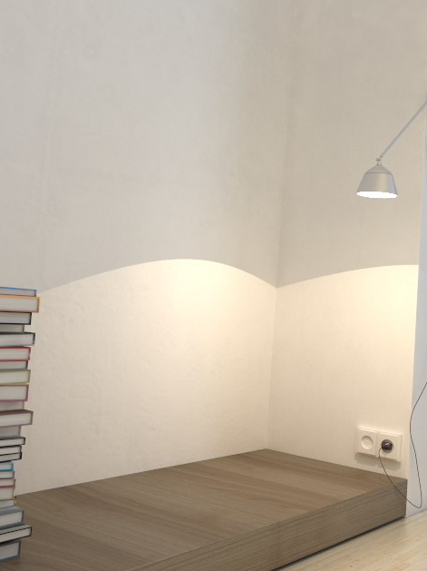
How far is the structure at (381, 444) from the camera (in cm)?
354.9
